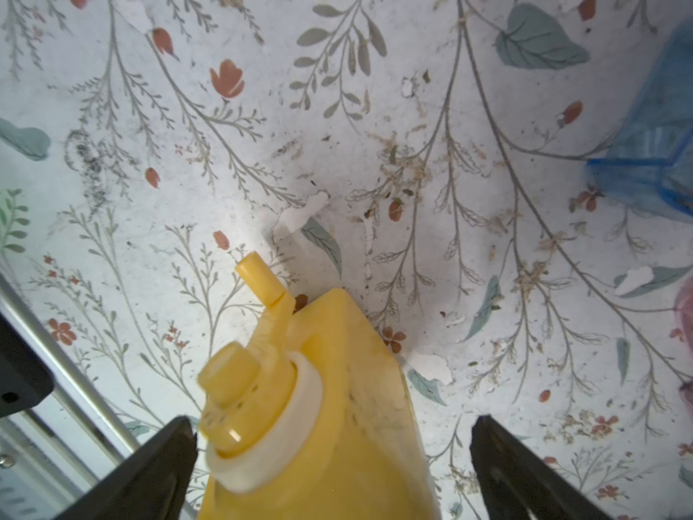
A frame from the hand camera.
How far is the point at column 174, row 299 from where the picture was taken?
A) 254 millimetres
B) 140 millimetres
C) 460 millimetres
B
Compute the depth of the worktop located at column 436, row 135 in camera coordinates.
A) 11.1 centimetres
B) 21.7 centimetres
A
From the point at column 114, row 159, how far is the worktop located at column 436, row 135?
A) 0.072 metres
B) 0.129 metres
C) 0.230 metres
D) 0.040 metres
B
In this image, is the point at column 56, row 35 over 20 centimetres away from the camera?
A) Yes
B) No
B
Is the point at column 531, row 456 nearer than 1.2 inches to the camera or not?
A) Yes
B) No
B
